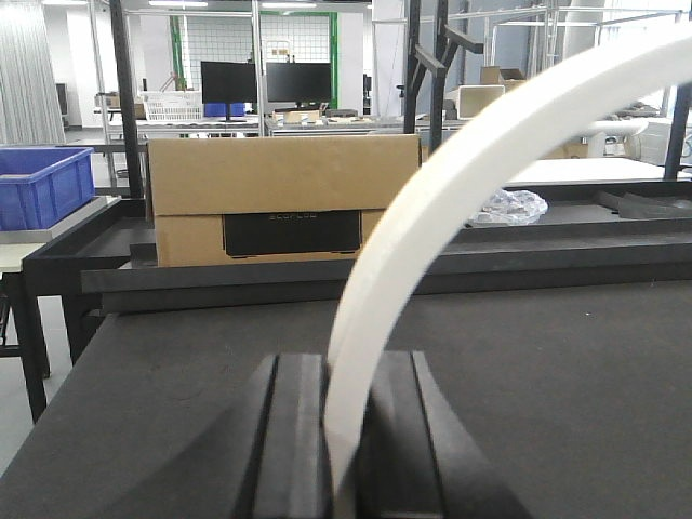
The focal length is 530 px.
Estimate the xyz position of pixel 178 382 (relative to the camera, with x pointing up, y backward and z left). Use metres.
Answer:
(-0.191, -0.698, 0.199)

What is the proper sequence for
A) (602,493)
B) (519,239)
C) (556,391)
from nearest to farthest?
(602,493) → (556,391) → (519,239)

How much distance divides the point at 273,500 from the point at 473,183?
0.05 metres

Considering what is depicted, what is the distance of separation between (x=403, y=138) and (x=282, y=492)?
2.864 ft

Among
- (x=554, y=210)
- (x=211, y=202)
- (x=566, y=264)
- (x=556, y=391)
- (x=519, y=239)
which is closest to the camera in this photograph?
(x=556, y=391)

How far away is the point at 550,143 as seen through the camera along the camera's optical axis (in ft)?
0.25

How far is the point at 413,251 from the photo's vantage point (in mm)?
80

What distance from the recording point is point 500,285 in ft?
3.18

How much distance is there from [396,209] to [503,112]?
0.02 meters

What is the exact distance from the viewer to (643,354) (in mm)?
759

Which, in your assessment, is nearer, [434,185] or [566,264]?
[434,185]

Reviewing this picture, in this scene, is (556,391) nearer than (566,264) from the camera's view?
Yes

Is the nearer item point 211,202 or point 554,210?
point 211,202

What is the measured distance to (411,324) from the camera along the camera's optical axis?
0.85 meters

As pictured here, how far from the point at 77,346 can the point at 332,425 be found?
1.39 meters

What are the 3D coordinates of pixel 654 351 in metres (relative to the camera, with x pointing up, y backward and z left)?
(-0.165, -0.762, -0.454)

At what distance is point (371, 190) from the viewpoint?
91.8cm

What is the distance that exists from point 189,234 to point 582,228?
88.2 centimetres

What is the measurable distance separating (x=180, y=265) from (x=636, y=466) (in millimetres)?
687

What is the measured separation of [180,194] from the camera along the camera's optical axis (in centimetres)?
87.4

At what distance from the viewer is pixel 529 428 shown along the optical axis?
60.3cm

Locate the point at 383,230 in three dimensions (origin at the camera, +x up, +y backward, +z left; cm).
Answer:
(0.1, -8.6, -0.8)

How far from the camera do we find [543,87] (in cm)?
7.7
